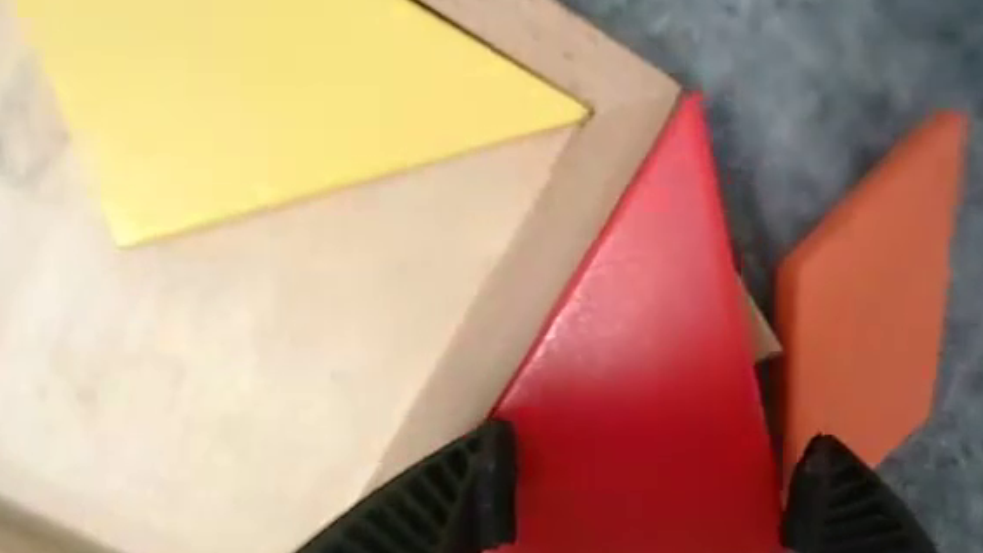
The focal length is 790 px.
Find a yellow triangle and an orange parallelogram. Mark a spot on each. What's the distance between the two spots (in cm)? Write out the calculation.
Yellow triangle: at (253, 63), depth ≈ 10.9 cm
Orange parallelogram: at (877, 298), depth ≈ 12.1 cm
Gap across the image ≈ 9.6 cm
Depth gap = 12.1 − 10.9 = 1.2 cm
Distance = √(gap across the image² + depth gap²) = √(9.6² + 1.2²) = 9.7 cm
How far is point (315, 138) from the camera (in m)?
0.112
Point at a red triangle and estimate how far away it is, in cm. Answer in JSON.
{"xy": [660, 395], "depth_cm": 11.8}
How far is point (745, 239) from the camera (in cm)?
12.7
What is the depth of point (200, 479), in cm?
12.6
